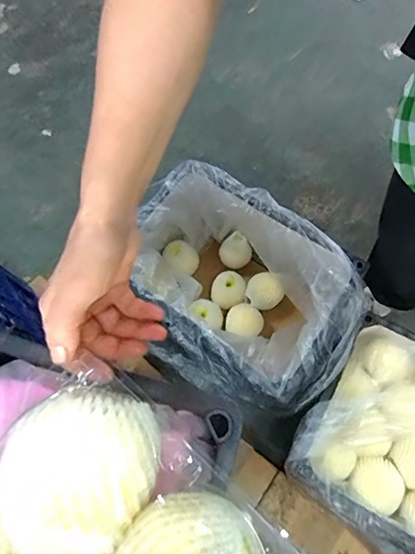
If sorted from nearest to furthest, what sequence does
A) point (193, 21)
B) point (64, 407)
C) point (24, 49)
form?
point (64, 407) → point (193, 21) → point (24, 49)

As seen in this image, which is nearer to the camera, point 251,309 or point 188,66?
point 188,66

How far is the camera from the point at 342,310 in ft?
2.740

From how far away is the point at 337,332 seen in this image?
0.822m

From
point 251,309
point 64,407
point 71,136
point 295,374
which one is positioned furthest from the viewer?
point 71,136

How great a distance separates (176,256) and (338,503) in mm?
643

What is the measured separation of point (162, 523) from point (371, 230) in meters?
1.118

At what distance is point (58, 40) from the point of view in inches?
60.93

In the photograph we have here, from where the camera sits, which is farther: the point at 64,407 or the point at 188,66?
the point at 188,66

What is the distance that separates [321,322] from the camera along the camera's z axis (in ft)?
2.740

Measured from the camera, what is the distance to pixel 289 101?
1.398 meters

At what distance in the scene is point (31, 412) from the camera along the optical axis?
10.71 inches

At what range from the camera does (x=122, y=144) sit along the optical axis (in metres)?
0.286

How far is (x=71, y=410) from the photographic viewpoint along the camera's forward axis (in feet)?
0.864

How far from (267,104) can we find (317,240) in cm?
70.4

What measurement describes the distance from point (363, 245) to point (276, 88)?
0.629 metres

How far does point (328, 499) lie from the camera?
720 mm

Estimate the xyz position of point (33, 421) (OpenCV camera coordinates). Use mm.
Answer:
(-104, 86, 266)

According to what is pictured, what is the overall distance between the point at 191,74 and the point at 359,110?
1295mm

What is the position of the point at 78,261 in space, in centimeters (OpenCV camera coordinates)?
(-8.2, -1.0, 27.4)

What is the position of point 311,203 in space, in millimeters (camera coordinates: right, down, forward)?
(317, -225, 1239)

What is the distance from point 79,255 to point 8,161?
1216mm

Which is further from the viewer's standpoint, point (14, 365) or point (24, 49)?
point (24, 49)
